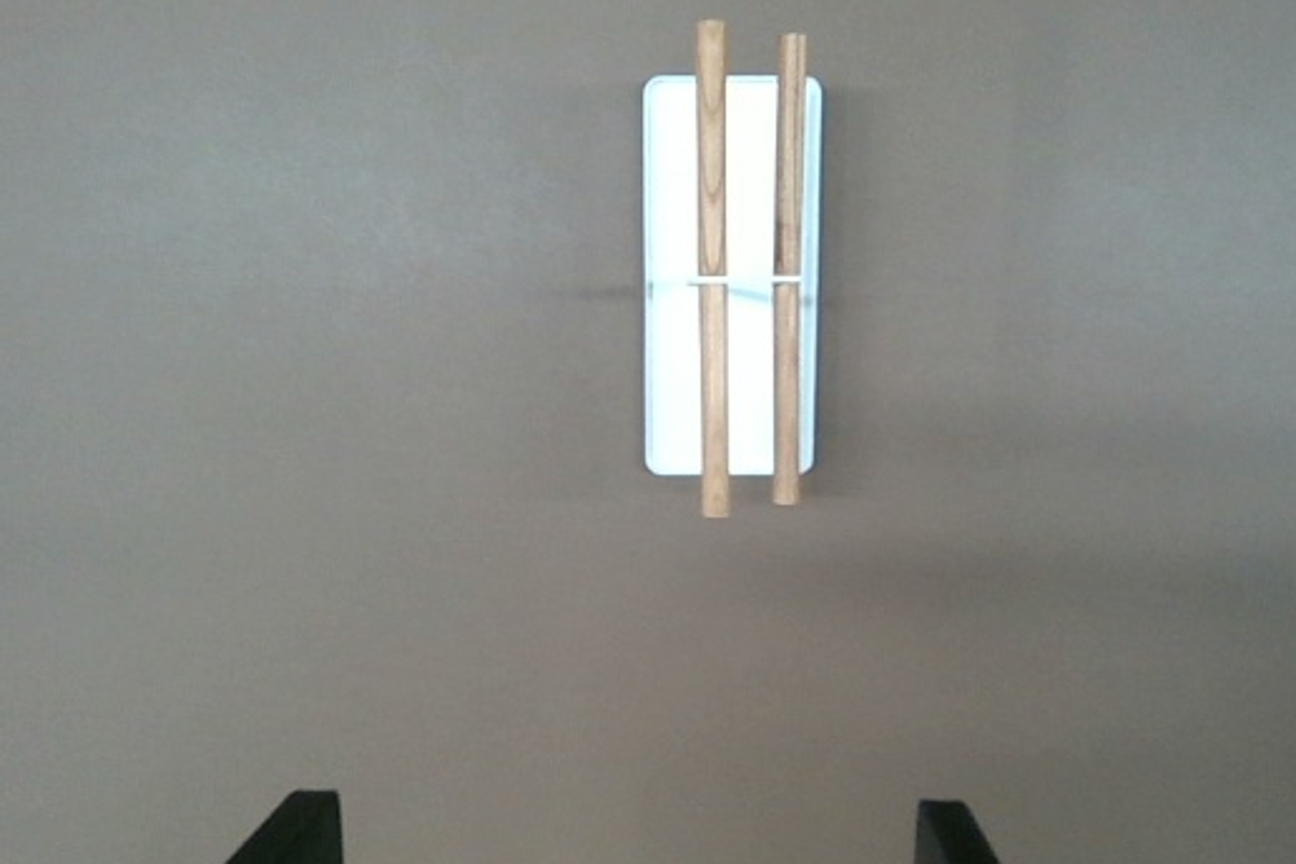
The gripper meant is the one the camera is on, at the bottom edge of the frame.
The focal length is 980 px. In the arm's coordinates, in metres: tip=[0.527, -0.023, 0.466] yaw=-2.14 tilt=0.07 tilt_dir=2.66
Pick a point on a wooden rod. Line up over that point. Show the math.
Wooden rod: pixel (792, 48)
Where the gripper would land: (670, 473)
Error right in the picture ≈ 0.069 m
Error up in the picture ≈ 0.227 m
Picture right, in the arm's axes = (cos(yaw), sin(yaw)) = (cos(-2.14), sin(-2.14)) = (-0.539, -0.842)
Picture up, in the arm's axes = (-sin(yaw), cos(yaw)) = (0.842, -0.539)
Move = error right · picture right + error up · picture up = 0.069 · (-0.539, -0.842) + 0.227 · (0.842, -0.539) = (0.154, -0.180) m
Target = tip + move = (0.527, -0.023) + (0.154, -0.180) = (0.681, -0.203) m
Length of the move = √(0.154² + (-0.180)²) = 0.237 m
Lined up before the move (within 0.02 m)? 0.237 ≥ 0.02, so no
